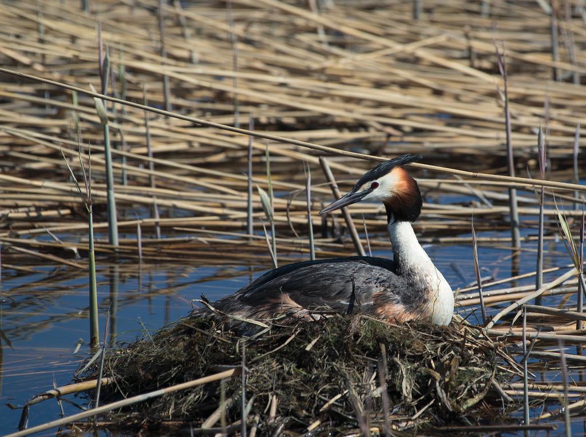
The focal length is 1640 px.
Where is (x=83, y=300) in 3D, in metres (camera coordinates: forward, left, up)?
(11.18, 1.43, -0.56)

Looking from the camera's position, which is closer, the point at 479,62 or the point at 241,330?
the point at 241,330

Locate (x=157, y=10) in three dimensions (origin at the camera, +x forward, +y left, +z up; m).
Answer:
(21.58, 1.79, 2.75)

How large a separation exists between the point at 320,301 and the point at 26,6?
11396 mm

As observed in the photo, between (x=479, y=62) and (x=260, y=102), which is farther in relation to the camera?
(x=479, y=62)

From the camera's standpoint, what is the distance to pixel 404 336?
8031 millimetres

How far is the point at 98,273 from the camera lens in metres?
12.1

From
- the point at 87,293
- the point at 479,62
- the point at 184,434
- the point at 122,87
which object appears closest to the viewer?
the point at 184,434

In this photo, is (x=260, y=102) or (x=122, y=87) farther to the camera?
(x=260, y=102)

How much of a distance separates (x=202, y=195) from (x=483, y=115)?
12.7 feet

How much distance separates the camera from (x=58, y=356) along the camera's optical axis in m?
9.21

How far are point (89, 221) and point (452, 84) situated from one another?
10.8 m

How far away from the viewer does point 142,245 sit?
1292 cm

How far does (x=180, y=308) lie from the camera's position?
429 inches

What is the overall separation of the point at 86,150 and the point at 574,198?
4905mm

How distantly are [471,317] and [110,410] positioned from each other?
3329mm

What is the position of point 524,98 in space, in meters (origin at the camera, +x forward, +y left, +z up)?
(18.27, -2.59, 1.34)

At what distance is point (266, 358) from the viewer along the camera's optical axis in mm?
7770

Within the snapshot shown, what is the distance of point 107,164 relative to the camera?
36.4 ft

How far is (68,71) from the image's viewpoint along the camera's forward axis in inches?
742

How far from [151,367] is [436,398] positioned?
1.46 meters

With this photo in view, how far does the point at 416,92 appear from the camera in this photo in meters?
17.8

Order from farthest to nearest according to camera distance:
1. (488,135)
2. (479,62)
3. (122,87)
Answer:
(479,62) > (488,135) > (122,87)
